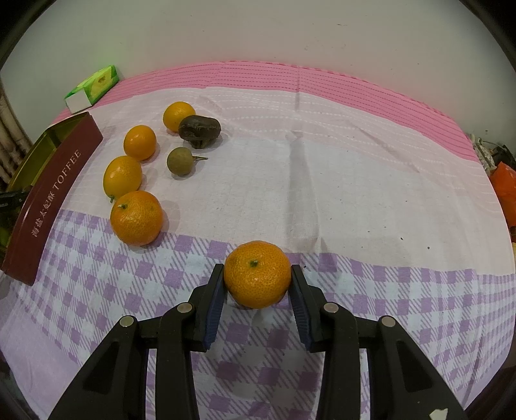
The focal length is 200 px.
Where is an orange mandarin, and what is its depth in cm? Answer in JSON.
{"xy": [257, 275], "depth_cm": 9.7}
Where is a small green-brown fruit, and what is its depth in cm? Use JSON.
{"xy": [180, 161], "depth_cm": 15.2}
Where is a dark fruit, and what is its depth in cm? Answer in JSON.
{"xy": [200, 128], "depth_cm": 16.1}
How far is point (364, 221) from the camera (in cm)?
14.6
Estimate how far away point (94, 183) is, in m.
0.16
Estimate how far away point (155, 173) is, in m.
0.17
